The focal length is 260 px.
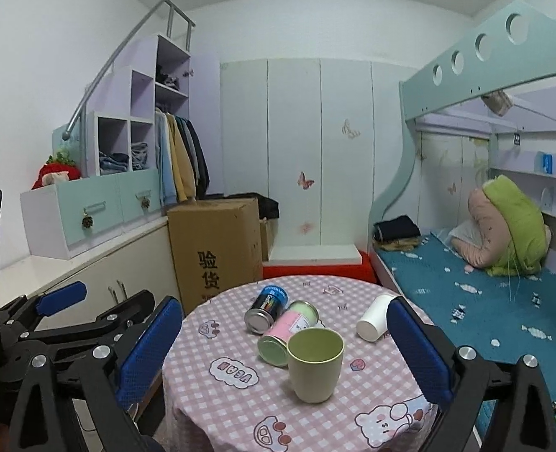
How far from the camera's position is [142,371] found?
0.239 feet

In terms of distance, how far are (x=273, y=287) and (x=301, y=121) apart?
153.9 cm

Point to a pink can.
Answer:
(289, 333)

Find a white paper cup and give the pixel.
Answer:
(375,323)

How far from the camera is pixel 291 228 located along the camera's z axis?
6.572 ft

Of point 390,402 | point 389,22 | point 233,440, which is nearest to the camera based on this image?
point 233,440

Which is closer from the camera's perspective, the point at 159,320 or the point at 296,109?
the point at 159,320

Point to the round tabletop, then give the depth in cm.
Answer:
(241, 407), 32.0 cm

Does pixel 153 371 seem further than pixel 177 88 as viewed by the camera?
No

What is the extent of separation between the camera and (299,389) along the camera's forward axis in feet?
1.046

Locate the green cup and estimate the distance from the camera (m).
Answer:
(315, 367), 0.289 m

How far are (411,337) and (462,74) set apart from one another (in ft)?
4.262

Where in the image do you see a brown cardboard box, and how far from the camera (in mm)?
[216, 254], 1328 mm

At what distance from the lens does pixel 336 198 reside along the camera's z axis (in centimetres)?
191.6

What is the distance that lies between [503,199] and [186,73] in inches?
95.56

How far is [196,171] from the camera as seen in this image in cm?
171.4

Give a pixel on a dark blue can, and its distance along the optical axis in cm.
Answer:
[265,309], 49.7 cm

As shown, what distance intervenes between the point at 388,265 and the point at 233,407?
1375 mm

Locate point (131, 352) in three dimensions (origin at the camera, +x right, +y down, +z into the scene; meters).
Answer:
(-0.051, 0.043, 0.071)

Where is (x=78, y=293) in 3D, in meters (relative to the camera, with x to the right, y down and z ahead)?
(-0.186, 0.063, 0.182)

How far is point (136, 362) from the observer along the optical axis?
0.070 m

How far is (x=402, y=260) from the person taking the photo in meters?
1.487

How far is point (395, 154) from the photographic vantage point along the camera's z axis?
177.5 cm
